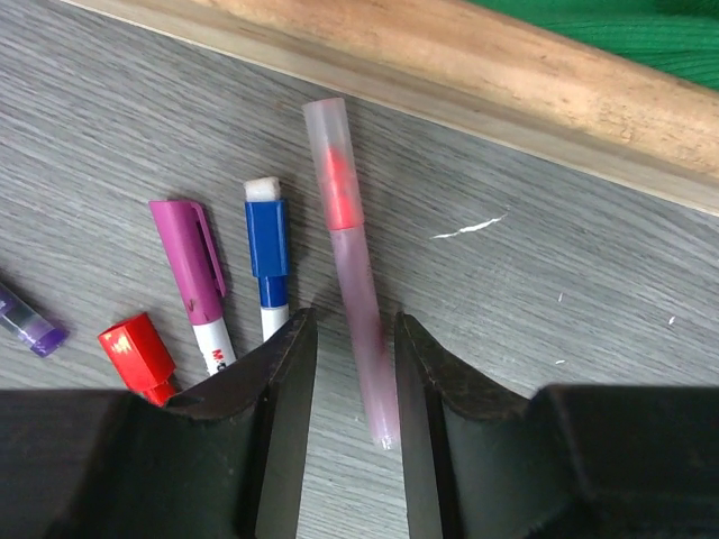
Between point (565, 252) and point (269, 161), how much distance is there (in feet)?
0.342

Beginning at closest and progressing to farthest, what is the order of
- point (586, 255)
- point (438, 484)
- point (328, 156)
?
point (438, 484) < point (328, 156) < point (586, 255)

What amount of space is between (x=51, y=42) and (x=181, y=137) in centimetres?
4.6

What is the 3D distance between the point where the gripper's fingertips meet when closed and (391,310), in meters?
0.014

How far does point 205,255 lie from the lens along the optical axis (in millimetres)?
142

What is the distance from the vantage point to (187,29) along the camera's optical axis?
112 mm

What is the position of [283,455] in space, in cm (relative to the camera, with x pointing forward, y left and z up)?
(8.1, 1.4, -3.4)

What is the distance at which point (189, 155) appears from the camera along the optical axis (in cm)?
14.0

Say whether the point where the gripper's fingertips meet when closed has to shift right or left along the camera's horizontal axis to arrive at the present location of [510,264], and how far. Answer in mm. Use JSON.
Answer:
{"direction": "right", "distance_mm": 54}

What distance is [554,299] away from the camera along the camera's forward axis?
15.5 centimetres

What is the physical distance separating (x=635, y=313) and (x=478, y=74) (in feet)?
0.377

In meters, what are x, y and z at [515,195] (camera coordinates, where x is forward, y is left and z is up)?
(0.146, -0.051, 0.025)

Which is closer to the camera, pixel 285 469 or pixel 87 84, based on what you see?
pixel 285 469

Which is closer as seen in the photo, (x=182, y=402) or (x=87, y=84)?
(x=182, y=402)

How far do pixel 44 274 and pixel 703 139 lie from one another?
0.191m

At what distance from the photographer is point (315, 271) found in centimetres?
15.0

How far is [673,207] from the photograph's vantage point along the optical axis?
0.486ft

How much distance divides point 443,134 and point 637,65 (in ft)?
0.197

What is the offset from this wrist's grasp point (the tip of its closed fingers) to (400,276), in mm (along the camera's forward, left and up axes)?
(2, -16, 15)

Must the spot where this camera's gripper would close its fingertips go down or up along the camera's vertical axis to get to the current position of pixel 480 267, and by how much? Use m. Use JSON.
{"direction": "up", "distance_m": 0.018}

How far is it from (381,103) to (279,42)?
4.4 cm

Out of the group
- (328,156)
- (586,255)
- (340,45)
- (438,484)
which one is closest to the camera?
(438,484)

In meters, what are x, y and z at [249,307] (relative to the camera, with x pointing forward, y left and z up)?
(0.152, 0.038, -0.012)

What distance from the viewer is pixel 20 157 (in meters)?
0.139

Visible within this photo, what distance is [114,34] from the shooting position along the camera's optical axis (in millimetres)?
132

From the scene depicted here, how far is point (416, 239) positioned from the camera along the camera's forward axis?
14.9 centimetres
